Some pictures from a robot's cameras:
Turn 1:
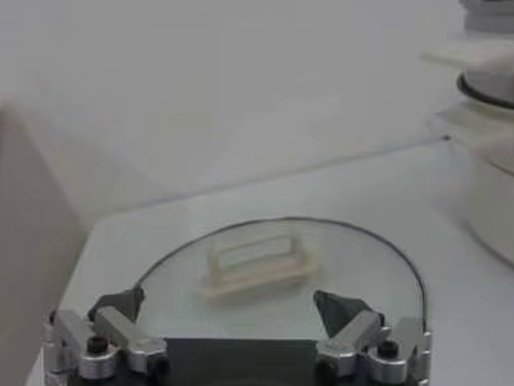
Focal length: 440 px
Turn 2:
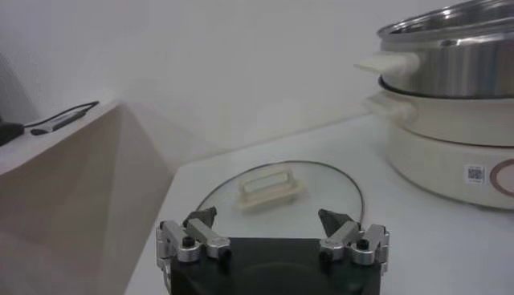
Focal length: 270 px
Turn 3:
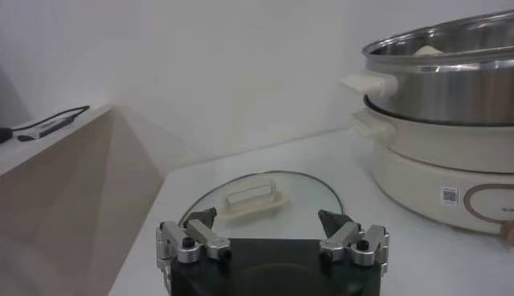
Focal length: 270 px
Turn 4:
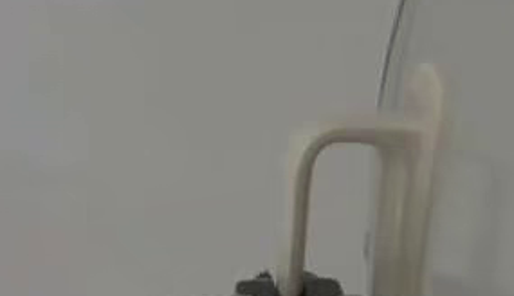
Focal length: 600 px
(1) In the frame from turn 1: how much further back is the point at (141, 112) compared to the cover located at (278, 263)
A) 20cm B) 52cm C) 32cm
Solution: A)
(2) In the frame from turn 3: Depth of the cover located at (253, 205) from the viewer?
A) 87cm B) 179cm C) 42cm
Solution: C)
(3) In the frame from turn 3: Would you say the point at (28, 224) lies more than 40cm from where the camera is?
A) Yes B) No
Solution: A)
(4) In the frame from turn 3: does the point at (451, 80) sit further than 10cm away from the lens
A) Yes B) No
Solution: A)
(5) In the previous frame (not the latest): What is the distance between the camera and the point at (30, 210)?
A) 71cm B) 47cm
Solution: A)
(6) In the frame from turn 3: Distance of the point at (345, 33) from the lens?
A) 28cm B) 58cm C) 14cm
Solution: B)
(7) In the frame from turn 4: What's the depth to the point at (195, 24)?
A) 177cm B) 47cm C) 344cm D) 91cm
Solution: B)
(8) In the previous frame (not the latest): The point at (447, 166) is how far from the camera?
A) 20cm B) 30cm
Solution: B)
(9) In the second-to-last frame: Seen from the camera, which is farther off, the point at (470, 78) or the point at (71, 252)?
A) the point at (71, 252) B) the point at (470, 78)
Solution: A)
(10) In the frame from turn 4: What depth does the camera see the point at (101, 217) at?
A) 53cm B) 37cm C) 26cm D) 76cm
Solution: A)
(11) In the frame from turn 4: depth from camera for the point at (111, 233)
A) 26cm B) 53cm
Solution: B)
